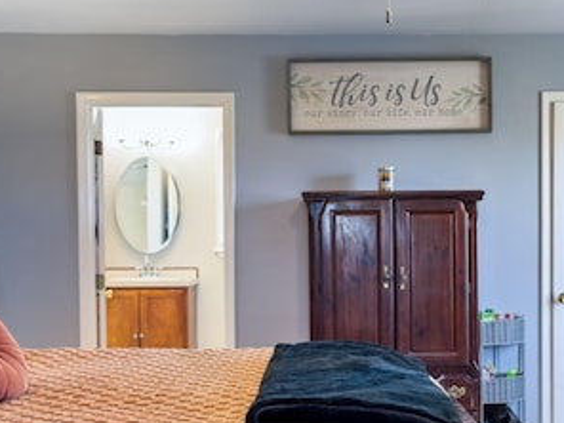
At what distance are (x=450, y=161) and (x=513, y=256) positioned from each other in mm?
681

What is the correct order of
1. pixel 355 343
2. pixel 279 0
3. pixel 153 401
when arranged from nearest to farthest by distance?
pixel 153 401
pixel 355 343
pixel 279 0

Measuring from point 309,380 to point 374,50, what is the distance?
3015 millimetres

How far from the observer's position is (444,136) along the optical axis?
14.6 feet

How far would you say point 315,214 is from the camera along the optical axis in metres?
4.05

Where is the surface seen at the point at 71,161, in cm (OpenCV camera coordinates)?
(-122, -29, 440)

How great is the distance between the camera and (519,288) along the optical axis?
4436 mm

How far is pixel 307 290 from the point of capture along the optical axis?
4.40 meters

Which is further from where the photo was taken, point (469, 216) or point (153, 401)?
point (469, 216)

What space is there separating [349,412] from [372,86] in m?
3.14

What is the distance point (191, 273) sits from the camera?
5.89 metres

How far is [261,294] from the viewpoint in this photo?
441 cm

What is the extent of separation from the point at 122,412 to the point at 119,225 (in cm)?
425

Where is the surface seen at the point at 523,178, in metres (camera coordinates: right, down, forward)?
(1.43, -0.19, 4.46)

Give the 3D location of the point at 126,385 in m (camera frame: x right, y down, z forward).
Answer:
(-0.45, 0.51, 2.16)

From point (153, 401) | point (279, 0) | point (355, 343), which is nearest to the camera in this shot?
point (153, 401)

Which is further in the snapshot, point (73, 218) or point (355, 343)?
point (73, 218)

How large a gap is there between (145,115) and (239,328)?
7.57 ft

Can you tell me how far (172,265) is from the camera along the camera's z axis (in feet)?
19.5

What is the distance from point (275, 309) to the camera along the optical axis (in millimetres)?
4409

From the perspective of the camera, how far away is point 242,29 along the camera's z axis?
14.2 ft

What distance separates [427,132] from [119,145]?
2.65 m
